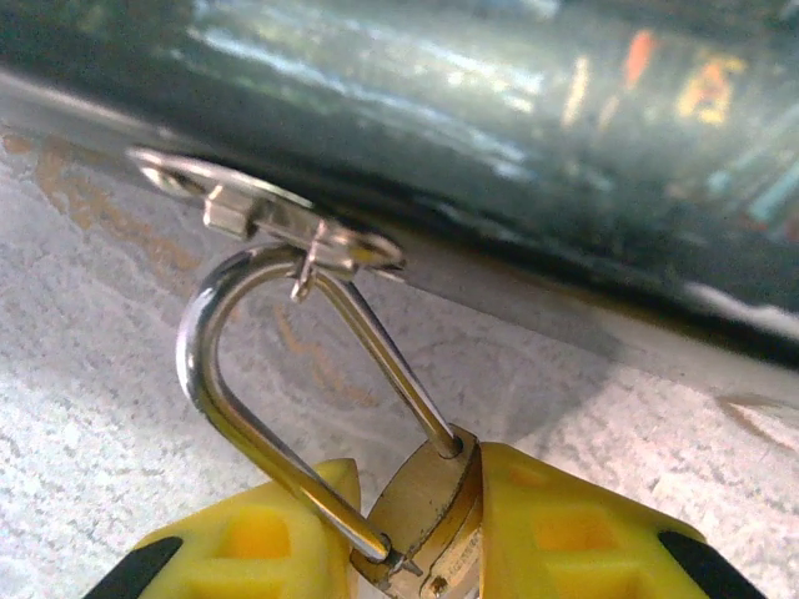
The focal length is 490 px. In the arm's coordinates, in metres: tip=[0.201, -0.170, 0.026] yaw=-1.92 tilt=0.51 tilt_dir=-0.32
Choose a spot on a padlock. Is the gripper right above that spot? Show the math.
Padlock: pixel (431, 506)
Going straight down, the gripper lands at: (412, 484)
Error right in the image ≈ 0.004 m
Error up in the image ≈ -0.002 m
Image right, in the arm's axes = (cos(yaw), sin(yaw)) = (cos(-1.92), sin(-1.92)) = (-0.342, -0.940)
Image up, in the arm's axes = (-sin(yaw), cos(yaw)) = (0.940, -0.342)
Move = error right × image right + error up × image up = 0.004 × (-0.342, -0.940) + (-0.002) × (0.940, -0.342) = (-0.003, -0.003) m
Target = tip + move = (0.201, -0.170) + (-0.003, -0.003) = (0.198, -0.173) m
Distance to move = √((-0.003)² + (-0.003)²) = 0.004 m
Lined up (within 0.02 m)? 0.004 < 0.02, so yes
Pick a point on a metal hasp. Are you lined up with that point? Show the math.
Metal hasp: pixel (269, 212)
Going straight down, the gripper lands at: (412, 484)
Error right in the image ≈ -0.014 m
Error up in the image ≈ 0.042 m
Image right, in the arm's axes = (cos(yaw), sin(yaw)) = (cos(-1.92), sin(-1.92)) = (-0.342, -0.940)
Image up, in the arm's axes = (-sin(yaw), cos(yaw)) = (0.940, -0.342)
Move = error right × image right + error up × image up = -0.014 × (-0.342, -0.940) + 0.042 × (0.940, -0.342) = (0.044, -0.001) m
Target = tip + move = (0.201, -0.170) + (0.044, -0.001) = (0.245, -0.171) m
Distance to move = √(0.044² + (-0.001)²) = 0.044 m
Lined up (within 0.02 m)? 0.044 ≥ 0.02, so no
